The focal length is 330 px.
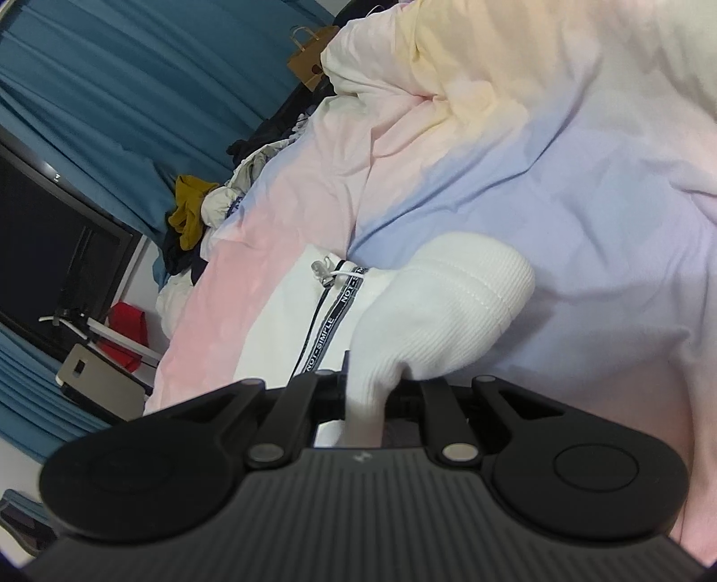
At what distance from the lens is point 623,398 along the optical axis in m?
0.105

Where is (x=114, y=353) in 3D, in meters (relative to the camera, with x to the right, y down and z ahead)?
(-1.133, 0.317, 1.169)

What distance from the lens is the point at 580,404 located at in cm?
11.9

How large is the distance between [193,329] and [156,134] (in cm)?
125.5

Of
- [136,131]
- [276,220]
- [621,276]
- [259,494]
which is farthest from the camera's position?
[136,131]

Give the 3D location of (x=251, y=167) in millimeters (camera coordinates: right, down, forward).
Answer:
(-369, -371, 989)

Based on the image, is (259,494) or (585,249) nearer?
(259,494)

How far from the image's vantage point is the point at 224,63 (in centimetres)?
121.3

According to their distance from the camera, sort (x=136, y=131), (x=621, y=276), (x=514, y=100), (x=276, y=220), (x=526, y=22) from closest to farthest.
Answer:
(x=621, y=276) < (x=526, y=22) < (x=514, y=100) < (x=276, y=220) < (x=136, y=131)

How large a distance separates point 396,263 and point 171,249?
120.6cm

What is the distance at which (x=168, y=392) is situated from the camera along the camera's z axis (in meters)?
0.422

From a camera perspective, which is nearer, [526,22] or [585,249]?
[585,249]

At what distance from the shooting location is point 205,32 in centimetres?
110.8

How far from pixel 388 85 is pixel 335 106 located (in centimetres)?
11.2

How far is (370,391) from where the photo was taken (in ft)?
0.297

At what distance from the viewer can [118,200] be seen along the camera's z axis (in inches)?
43.85

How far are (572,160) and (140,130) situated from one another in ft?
5.331

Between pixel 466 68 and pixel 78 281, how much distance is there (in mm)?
2006

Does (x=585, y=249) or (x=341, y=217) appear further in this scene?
(x=341, y=217)

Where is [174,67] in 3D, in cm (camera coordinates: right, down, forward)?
(-87.8, -99.0, 111.1)

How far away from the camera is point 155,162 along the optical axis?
1.216 m

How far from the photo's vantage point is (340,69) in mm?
463

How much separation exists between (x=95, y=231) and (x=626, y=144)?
2.000m
